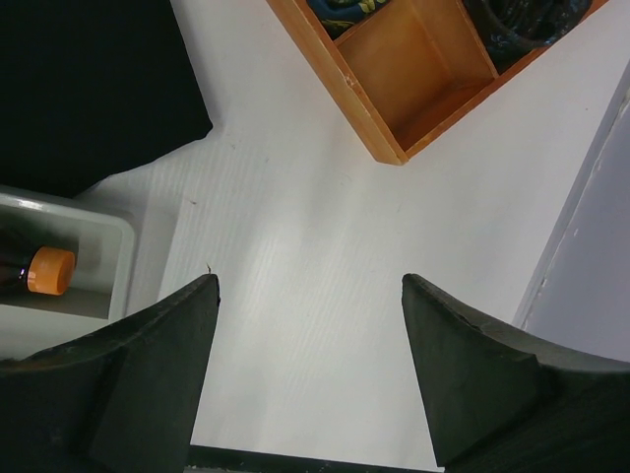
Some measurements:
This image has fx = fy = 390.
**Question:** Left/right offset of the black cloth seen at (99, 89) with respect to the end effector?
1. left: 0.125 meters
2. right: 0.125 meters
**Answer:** 1

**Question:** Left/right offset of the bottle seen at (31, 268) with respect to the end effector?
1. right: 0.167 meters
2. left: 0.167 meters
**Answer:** 2

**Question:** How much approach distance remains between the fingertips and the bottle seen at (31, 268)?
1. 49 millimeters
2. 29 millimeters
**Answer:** 1

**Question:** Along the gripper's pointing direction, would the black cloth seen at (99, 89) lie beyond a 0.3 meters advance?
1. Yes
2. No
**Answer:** 2

